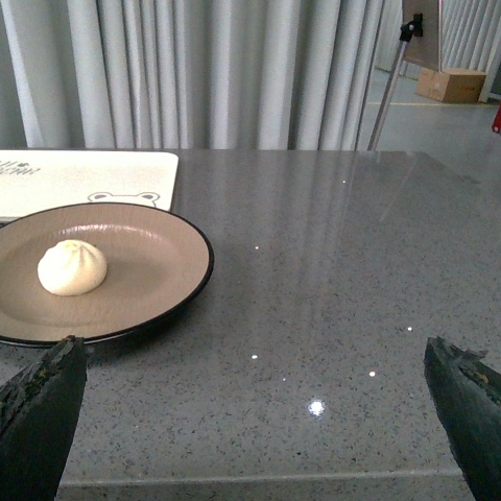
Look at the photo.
* **left/right shift for the plate at <160, 256>:** left by 60 millimeters
* **the plate at <160, 256> z-depth:** 410 millimeters
